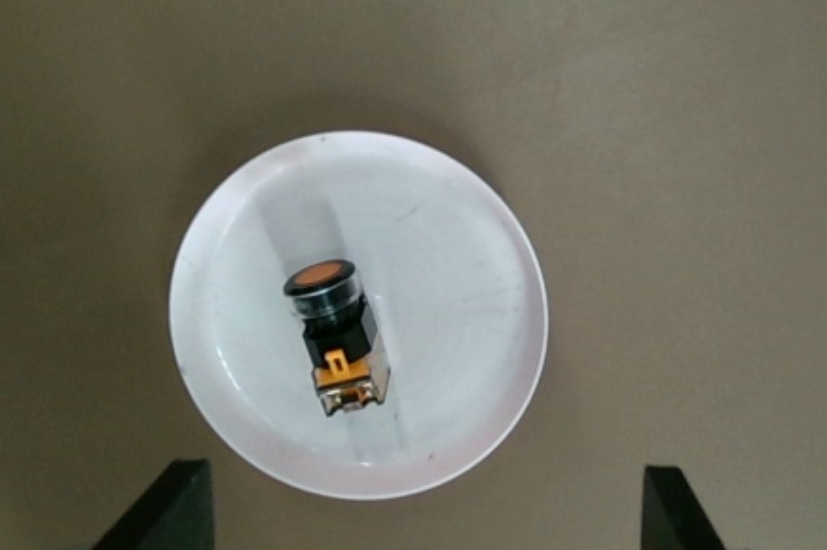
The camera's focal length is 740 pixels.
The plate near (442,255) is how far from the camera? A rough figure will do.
about 37 cm
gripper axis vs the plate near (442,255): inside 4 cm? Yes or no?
yes
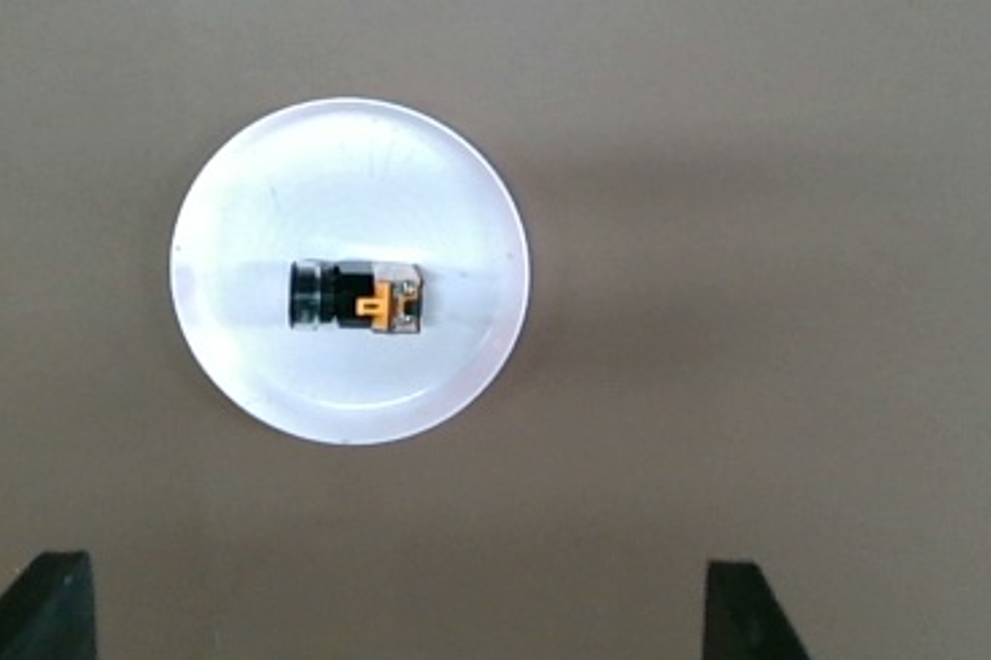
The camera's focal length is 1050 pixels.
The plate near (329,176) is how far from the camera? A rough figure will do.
about 55 cm
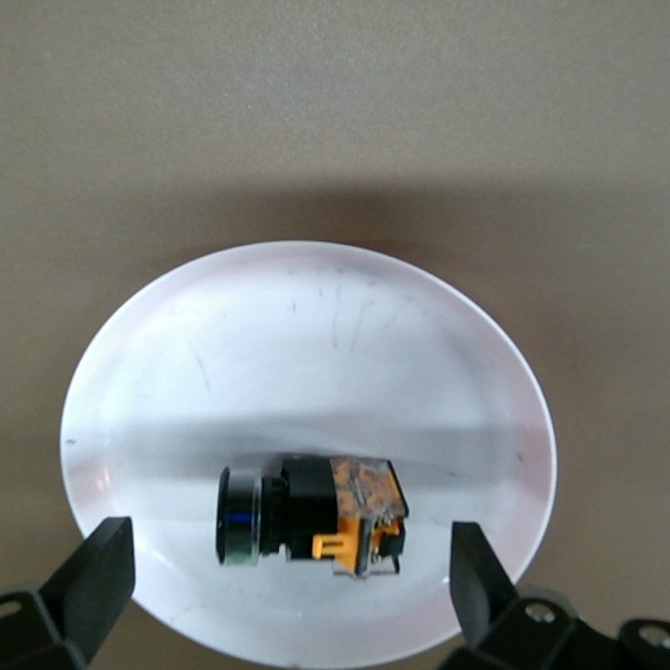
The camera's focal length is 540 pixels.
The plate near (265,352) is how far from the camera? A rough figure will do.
about 20 cm
